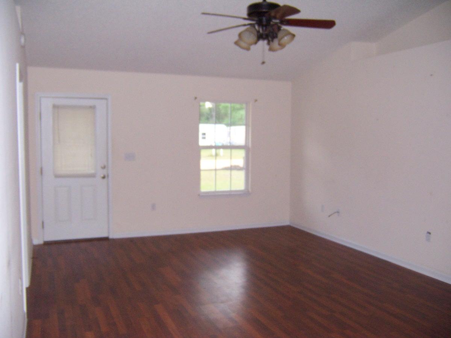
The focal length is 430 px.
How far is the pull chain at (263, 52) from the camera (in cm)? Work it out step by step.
Opposite edges: (264, 40), (262, 64)
True span ≈ 22.0 cm
Span in the image = sqrt((264 - 262)^2 + (64 - 40)^2) = 24 px
Distance from the camera = focal length * true span / span in the image = 430 * 22.0 / 24 = 394.2 cm
